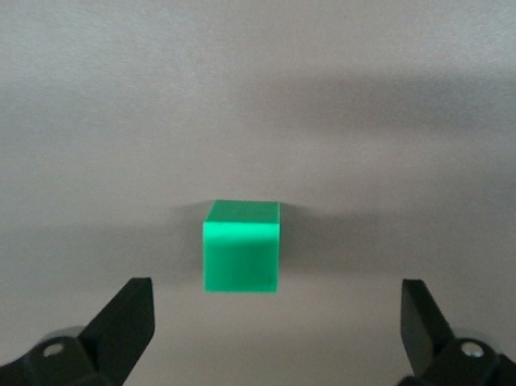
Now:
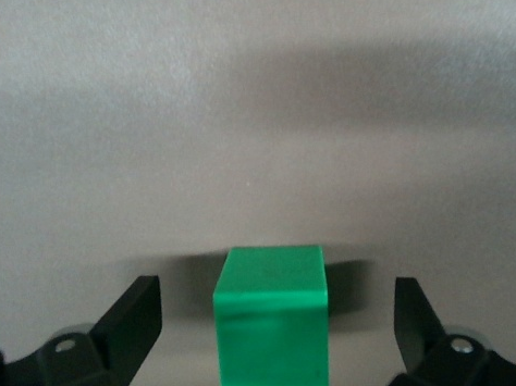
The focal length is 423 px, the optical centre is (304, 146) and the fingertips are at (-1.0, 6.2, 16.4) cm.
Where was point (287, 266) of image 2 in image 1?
[256, 210]
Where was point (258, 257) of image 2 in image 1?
[236, 205]
